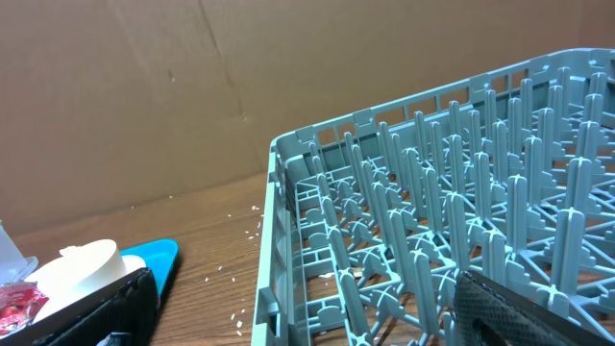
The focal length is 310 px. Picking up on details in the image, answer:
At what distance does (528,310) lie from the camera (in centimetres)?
6.7

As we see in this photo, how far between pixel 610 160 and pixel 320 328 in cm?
37.3

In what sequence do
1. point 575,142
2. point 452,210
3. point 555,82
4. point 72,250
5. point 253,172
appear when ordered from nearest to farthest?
1. point 452,210
2. point 72,250
3. point 575,142
4. point 555,82
5. point 253,172

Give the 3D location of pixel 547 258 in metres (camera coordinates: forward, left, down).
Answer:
(0.267, -0.210, 0.075)

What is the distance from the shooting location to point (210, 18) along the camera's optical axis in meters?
0.521

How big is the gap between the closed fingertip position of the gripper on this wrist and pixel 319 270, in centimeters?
26.2

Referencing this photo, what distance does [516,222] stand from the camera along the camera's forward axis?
0.267 m

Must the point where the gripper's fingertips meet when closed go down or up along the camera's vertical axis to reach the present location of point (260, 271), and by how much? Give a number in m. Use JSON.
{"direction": "down", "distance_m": 0.035}

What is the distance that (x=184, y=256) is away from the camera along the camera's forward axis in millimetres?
464

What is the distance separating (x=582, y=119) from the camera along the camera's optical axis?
410 mm

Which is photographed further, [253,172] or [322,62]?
[253,172]

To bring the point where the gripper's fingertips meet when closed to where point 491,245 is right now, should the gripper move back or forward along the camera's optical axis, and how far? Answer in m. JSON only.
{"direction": "forward", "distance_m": 0.107}

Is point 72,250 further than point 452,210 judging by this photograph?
Yes

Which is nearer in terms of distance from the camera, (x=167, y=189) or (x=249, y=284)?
(x=249, y=284)

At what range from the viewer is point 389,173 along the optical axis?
48.3 cm

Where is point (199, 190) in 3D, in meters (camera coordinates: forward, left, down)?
(0.669, 0.226, 0.041)

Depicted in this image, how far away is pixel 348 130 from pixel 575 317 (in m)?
0.349

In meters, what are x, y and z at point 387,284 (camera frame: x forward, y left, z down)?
(0.281, -0.075, 0.102)

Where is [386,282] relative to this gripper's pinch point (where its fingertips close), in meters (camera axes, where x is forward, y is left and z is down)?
(0.187, -0.075, 0.065)

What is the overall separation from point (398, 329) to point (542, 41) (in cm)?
54.0

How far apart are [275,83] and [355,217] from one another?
0.291 m

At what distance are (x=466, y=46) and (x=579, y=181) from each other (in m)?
0.370

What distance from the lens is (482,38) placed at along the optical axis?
52.1 centimetres

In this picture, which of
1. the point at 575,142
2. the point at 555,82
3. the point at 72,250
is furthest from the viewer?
the point at 555,82

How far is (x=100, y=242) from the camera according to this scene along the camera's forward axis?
36.5 centimetres

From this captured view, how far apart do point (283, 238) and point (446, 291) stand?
0.145 m

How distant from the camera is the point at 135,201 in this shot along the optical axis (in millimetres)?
696
